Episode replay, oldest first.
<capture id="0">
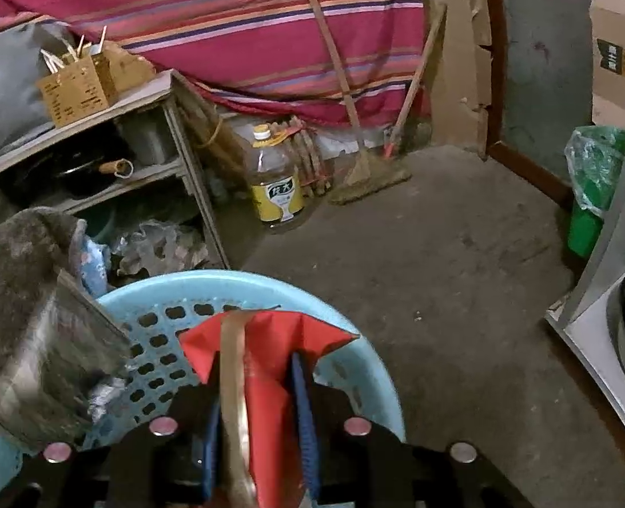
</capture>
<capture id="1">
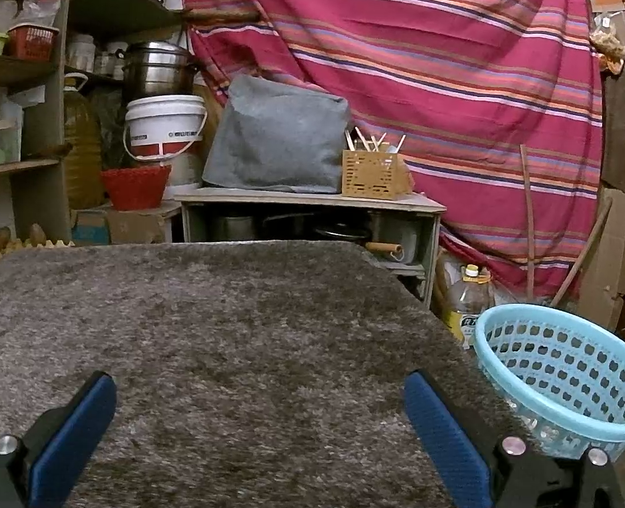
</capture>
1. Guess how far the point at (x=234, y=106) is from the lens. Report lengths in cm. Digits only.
101.6
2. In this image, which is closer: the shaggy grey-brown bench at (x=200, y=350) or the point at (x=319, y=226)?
shaggy grey-brown bench at (x=200, y=350)
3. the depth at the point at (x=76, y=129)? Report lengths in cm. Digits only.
90.4
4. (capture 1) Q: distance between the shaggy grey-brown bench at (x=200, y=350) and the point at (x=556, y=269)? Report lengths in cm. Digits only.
163.1
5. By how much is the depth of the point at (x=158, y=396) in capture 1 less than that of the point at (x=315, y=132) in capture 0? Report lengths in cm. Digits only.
101.7
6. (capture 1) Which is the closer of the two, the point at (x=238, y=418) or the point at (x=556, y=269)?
point at (x=238, y=418)
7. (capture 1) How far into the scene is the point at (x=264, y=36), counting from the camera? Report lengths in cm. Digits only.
116.6
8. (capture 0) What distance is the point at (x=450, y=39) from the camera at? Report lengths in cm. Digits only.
117.7
